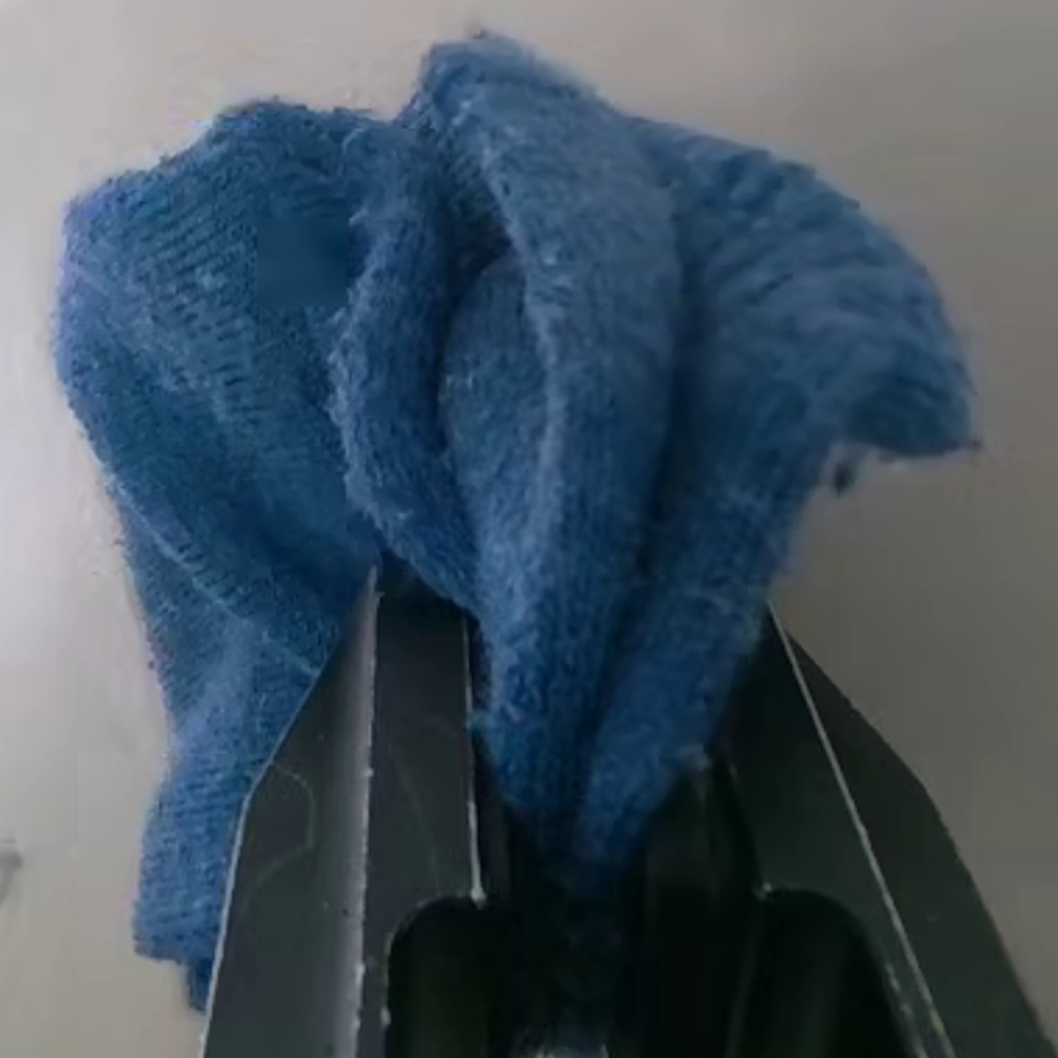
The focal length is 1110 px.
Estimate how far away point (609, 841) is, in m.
0.06
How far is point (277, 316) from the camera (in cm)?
9.2
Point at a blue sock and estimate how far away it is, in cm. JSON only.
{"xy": [492, 473], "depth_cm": 7.0}
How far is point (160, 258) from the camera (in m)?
0.10
